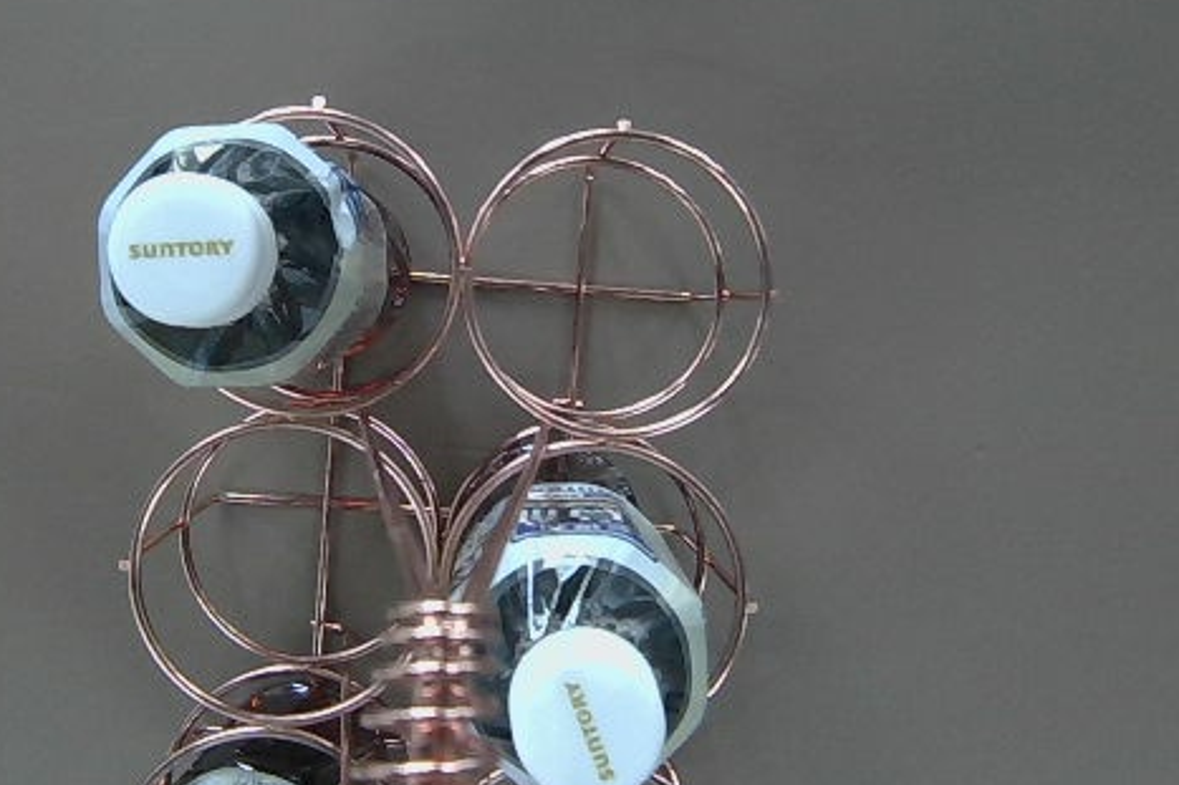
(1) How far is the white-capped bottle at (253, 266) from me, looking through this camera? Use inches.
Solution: 10.9
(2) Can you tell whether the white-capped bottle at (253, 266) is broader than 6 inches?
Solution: Nope
